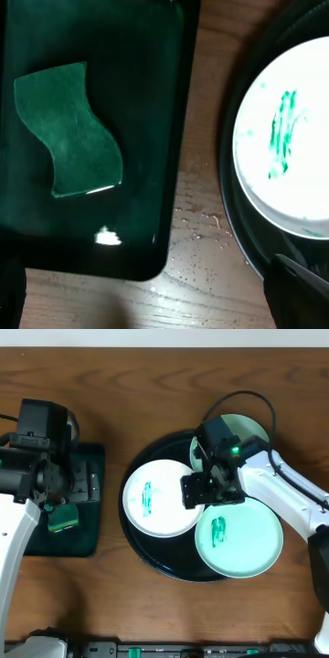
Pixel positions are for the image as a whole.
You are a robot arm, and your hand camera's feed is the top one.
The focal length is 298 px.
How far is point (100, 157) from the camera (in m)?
0.273
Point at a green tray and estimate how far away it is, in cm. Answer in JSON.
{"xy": [165, 137], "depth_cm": 29.6}
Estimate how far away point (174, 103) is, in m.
0.292
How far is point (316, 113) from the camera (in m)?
0.285
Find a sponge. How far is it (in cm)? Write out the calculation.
Pixel: (70, 128)
Opposite edges: (44, 69), (92, 192)
Size in pixels = √((92 − 44)² + (192 − 69)²) = 132 px
Actual size ≈ 11.7 cm
Depth = focal length × actual size / size in pixels = 298 × 11.7 / 132 = 26.4 cm
